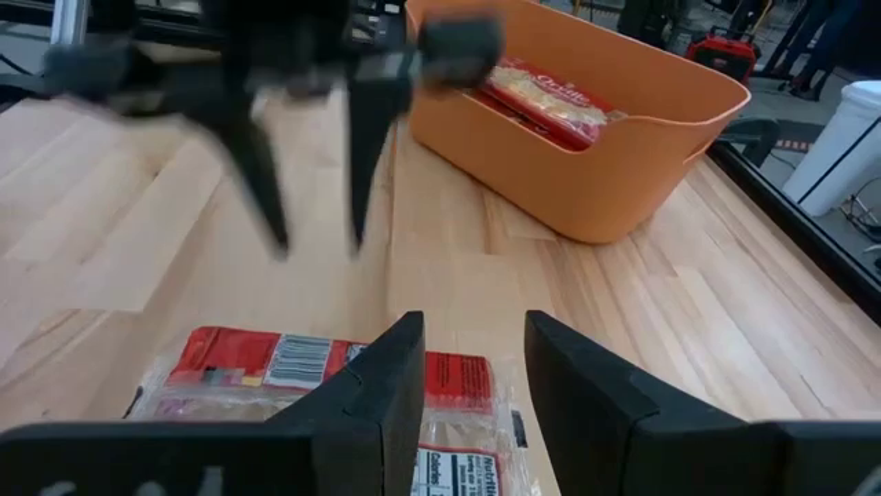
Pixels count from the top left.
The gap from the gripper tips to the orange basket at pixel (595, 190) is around 10 in.
